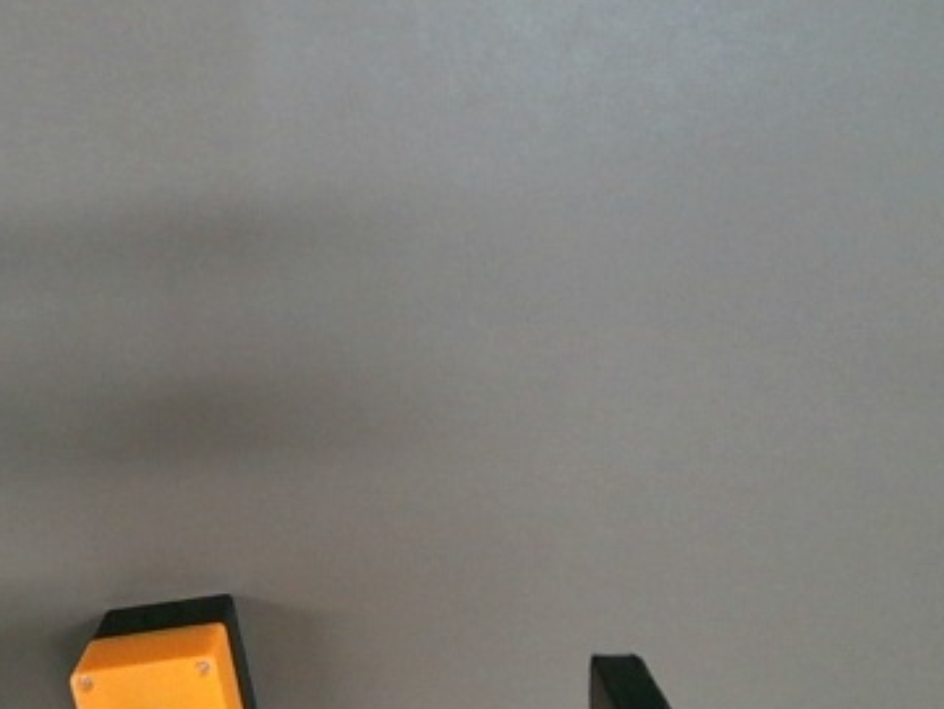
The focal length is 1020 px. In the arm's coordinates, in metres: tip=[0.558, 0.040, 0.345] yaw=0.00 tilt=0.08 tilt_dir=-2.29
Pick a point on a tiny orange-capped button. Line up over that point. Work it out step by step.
Tiny orange-capped button: at (163, 691)
Going straight down, the gripper lands at: (370, 298)
Offset right in the picture ≈ -0.099 m
Offset up in the picture ≈ -0.183 m
Picture right, in the arm's axes = (cos(yaw), sin(yaw)) = (cos(0.00), sin(0.00)) = (1.000, 0.000)
Picture up, in the arm's axes = (-sin(yaw), cos(yaw)) = (0.000, 1.000)
Move = offset right · picture right + offset up · picture up = -0.099 · (1.000, 0.000) + (-0.183) · (0.000, 1.000) = (-0.099, -0.183) m
Goal = tip + move = (0.558, 0.040) + (-0.099, -0.183) = (0.459, -0.143) m
Distance to move = √((-0.099)² + (-0.183)²) = 0.208 m
Lined up before the move (within 0.02 m)? 0.208 ≥ 0.02, so no
